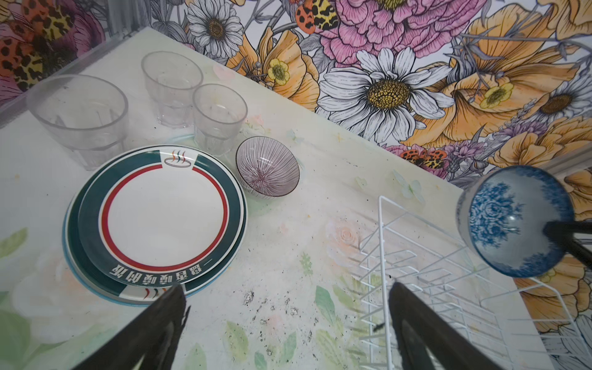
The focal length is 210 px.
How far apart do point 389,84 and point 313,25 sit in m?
0.234

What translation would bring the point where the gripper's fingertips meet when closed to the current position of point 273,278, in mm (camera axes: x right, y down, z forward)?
(-22, 90, 220)

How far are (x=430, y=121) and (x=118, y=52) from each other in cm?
75.7

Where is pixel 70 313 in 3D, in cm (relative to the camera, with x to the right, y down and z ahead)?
(-22.3, 12.9, 21.2)

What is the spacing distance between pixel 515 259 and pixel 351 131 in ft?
1.517

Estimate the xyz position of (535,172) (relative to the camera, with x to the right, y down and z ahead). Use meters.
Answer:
(0.277, -0.006, 0.233)

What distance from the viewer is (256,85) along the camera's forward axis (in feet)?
1.758

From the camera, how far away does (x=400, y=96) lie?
0.543 metres

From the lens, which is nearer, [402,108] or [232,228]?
[232,228]

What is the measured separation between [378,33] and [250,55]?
0.299 m

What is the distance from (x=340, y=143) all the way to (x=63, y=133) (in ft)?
1.702

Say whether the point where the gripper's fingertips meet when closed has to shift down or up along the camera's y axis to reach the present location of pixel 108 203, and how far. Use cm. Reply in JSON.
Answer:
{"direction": "up", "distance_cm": 2.2}

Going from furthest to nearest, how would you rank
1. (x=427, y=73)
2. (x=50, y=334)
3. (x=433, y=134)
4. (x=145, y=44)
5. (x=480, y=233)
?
(x=433, y=134)
(x=427, y=73)
(x=145, y=44)
(x=480, y=233)
(x=50, y=334)

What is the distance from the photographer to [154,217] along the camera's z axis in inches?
10.50

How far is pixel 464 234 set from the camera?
0.250m

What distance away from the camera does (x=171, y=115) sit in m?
0.342

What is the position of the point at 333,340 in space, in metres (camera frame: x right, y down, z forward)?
(0.066, 0.223, 0.304)

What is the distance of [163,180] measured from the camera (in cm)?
29.3

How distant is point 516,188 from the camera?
9.90 inches

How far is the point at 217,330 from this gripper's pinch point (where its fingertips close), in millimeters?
221

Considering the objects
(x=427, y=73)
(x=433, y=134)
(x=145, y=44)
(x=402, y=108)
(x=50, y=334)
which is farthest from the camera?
(x=433, y=134)

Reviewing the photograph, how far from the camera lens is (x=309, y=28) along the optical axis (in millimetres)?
462

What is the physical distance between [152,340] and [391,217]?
519 millimetres

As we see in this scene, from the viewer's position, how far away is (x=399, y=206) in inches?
20.32

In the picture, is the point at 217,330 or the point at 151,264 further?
the point at 217,330

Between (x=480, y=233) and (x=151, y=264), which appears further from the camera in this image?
(x=480, y=233)

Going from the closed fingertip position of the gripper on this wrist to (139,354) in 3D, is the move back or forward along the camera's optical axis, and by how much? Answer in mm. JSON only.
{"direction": "back", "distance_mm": 28}
